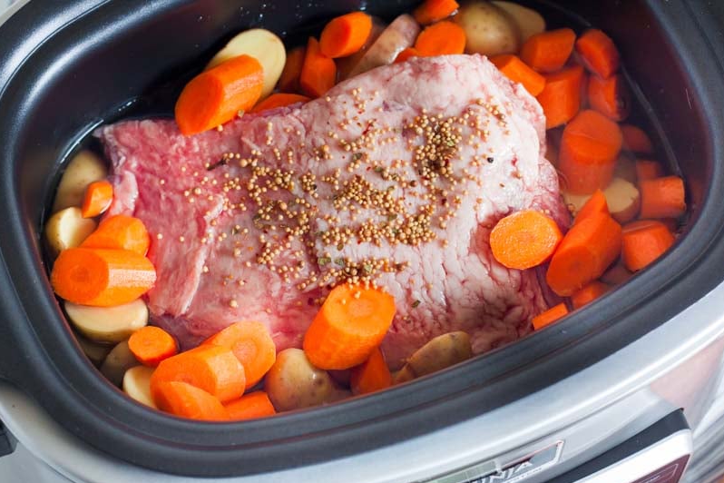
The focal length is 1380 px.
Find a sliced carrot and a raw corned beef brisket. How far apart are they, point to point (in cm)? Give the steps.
Sliced carrot: pixel (102, 276), depth ≈ 61.2 cm
Raw corned beef brisket: pixel (346, 204), depth ≈ 63.7 cm
Difference in the image plane ≈ 11.3 cm
Depth difference = 63.7 - 61.2 = 2.5 cm
Straight-line distance = sqrt(difference in the image plane^2 + depth difference^2) = sqrt(11.3^2 + 2.5^2) = 11.6 cm
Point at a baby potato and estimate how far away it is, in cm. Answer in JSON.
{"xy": [299, 383], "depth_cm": 61.8}
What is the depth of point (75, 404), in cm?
53.3
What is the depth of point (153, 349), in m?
0.617
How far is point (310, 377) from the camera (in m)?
0.621
